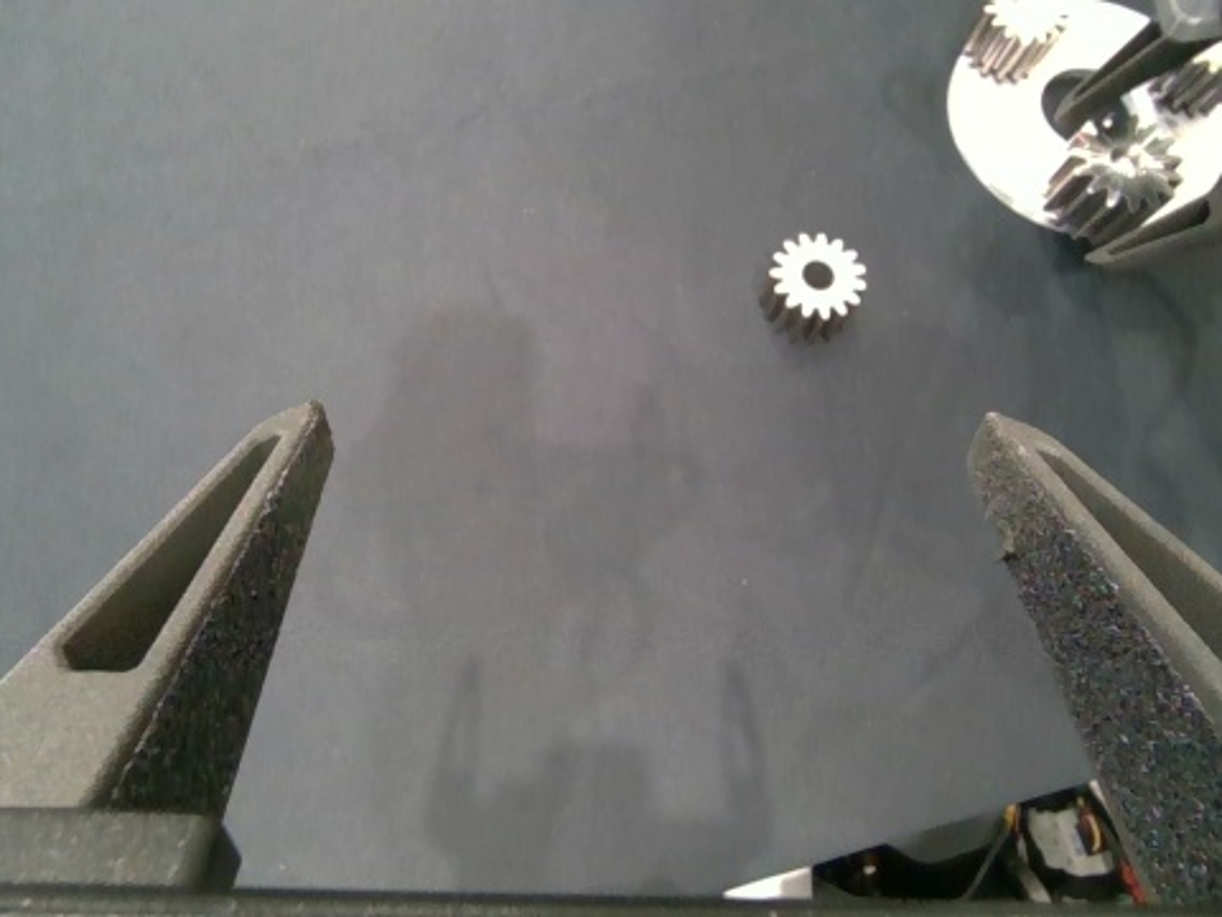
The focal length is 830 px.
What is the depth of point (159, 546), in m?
0.09
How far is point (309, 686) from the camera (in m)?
0.34
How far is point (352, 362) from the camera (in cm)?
38.1
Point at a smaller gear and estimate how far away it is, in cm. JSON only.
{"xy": [1111, 187], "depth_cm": 36.5}
